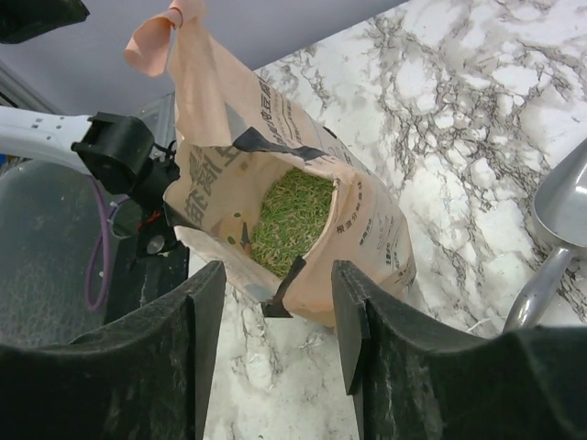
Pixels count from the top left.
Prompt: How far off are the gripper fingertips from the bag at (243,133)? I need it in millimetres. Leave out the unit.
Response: 95

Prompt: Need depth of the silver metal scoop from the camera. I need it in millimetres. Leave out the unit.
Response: 330

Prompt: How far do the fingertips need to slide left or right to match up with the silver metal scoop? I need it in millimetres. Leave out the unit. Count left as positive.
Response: -254

